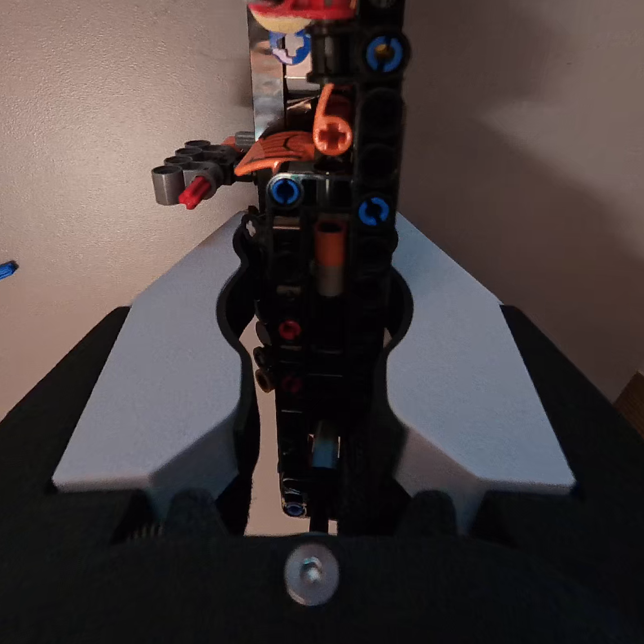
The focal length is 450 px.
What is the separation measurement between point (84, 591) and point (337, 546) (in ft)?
0.089

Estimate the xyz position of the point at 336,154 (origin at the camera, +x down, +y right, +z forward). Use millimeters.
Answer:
(-32, 3, 81)

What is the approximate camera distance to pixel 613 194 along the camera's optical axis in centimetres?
19.3

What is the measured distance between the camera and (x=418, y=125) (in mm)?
166

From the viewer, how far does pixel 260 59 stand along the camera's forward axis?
0.313 ft

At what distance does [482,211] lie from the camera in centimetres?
19.1

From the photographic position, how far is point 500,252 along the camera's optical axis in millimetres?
204

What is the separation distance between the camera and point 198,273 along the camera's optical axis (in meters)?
0.101

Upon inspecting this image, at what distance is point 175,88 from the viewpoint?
0.490 feet

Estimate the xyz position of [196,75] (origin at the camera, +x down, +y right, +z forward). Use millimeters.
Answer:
(-88, -44, 148)

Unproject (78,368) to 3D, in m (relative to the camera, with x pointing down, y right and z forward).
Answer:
(0.007, -0.042, 0.080)

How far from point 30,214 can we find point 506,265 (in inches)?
7.97

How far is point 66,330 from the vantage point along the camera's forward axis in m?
0.203

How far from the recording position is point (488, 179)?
18.3cm

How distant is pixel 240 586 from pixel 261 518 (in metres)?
0.265
